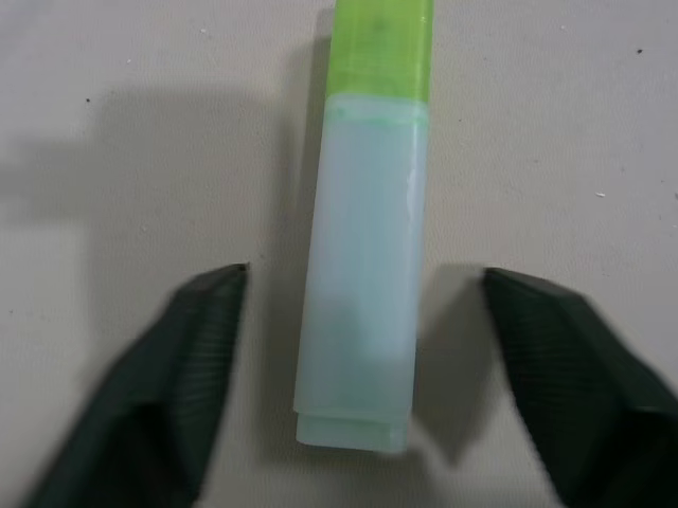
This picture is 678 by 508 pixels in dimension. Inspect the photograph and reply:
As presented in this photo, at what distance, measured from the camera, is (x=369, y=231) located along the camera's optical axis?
87 millimetres

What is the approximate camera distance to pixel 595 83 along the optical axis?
0.362ft

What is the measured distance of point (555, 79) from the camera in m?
0.11

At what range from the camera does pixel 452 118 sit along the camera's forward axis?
109mm

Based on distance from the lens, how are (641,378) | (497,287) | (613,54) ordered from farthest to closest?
(613,54) → (497,287) → (641,378)

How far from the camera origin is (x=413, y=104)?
0.09m

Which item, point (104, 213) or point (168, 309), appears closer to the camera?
point (168, 309)

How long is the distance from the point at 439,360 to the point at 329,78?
70 millimetres

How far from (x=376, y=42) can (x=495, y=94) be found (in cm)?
3.7

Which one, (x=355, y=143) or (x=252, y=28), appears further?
(x=252, y=28)

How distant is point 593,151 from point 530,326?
0.188 ft

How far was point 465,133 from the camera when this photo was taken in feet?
0.35

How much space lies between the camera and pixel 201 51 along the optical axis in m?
0.11

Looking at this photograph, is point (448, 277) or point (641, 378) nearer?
point (641, 378)

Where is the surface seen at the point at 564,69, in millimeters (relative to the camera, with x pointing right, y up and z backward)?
(61, 51, -111)

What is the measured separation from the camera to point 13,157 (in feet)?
0.35

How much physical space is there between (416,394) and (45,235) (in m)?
0.10

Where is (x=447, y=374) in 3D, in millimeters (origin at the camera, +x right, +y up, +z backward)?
(25, -28, -96)

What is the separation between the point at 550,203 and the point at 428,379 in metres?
0.05

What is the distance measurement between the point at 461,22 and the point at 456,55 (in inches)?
0.41

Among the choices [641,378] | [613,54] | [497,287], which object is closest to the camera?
[641,378]

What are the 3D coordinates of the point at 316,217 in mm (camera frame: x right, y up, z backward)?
(-5, 8, -90)

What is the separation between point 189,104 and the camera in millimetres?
111
